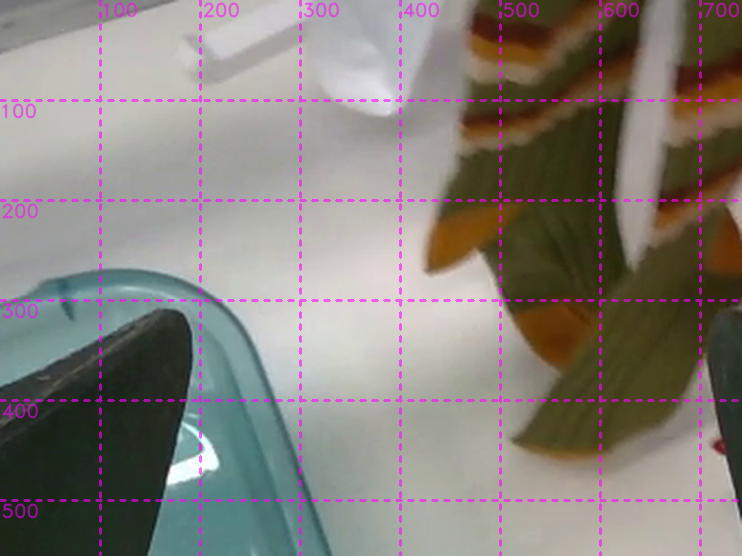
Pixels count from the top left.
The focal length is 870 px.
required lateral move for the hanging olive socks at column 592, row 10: right
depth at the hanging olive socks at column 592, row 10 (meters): 0.25
